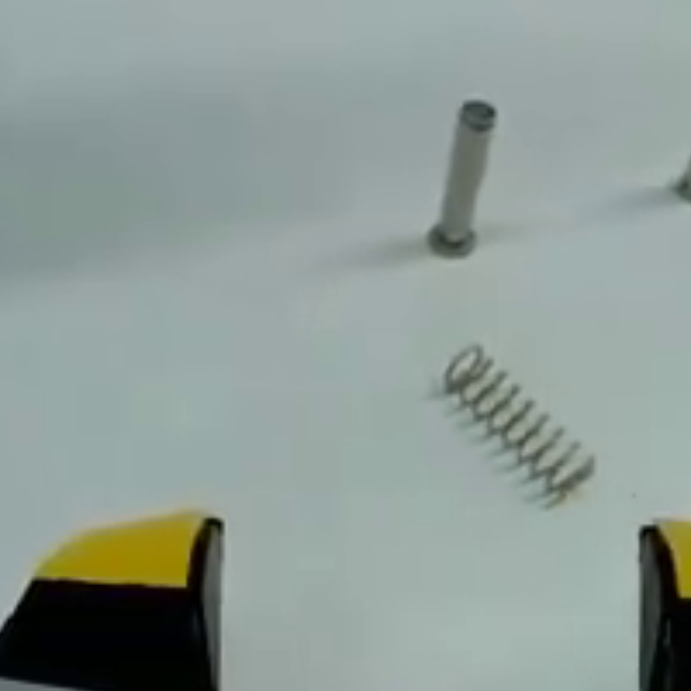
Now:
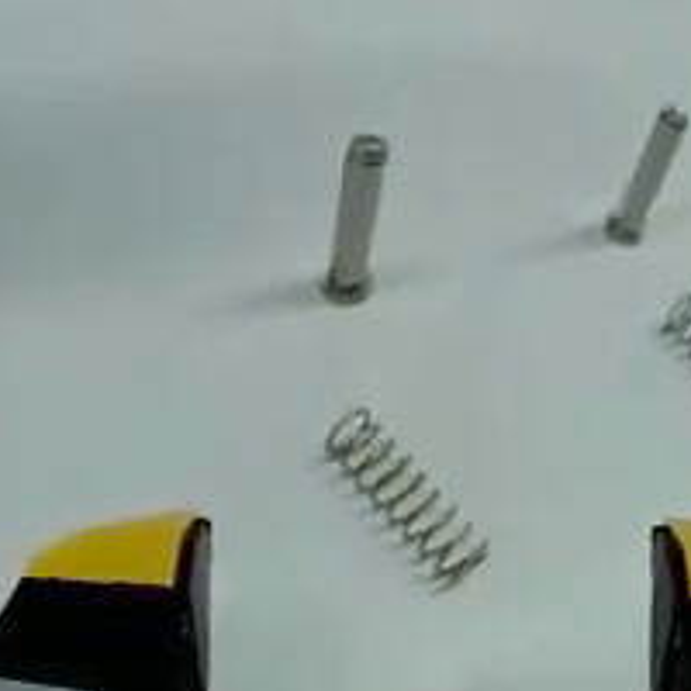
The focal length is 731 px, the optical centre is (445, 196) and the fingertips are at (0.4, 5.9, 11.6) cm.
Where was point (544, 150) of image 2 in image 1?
[613, 118]
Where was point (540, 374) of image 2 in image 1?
[626, 316]
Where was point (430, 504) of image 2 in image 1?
[540, 427]
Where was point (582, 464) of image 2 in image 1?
[666, 394]
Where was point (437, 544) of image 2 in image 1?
[546, 463]
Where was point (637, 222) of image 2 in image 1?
out of view
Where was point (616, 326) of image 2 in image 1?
[687, 275]
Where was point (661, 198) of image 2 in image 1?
out of view
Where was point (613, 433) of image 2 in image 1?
out of view
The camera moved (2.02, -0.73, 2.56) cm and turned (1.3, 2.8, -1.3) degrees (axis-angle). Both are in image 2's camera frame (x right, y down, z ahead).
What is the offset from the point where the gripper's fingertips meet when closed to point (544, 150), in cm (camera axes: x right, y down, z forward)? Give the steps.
Same point in image 1: (613, 118)
Lens distortion: too large to triangulate
Estimated depth ≈ 32.5 cm
Right of the camera = (x − centre x) × depth ÷ focal length = (544 − 445) × 32.5 ÷ 731 = 4.4 cm
Down from the camera = (y − centre y) × depth ÷ focal length = (150 − 196) × 32.5 ÷ 731 = -2.0 cm
From the fingertips = (right, down, depth) − fingertips = (4.4, -2.0, 32.5) − (0.4, 5.9, 11.6) = (4.0, -7.9, 20.9) cm
Would closing now pinch that exact spot? no
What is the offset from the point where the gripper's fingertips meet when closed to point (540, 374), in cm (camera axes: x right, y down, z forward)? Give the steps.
Same point in image 1: (626, 316)
Lens distortion: too large to triangulate
Estimated depth ≈ 22.8 cm
Right of the camera ≈ 3.0 cm
Down from the camera ≈ 5.7 cm
From the fingertips = (right, down, depth) − fingertips = (3.0, 5.7, 22.8) − (0.4, 5.9, 11.6) = (2.6, -0.2, 11.2) cm
Would closing now pinch that exact spot? no
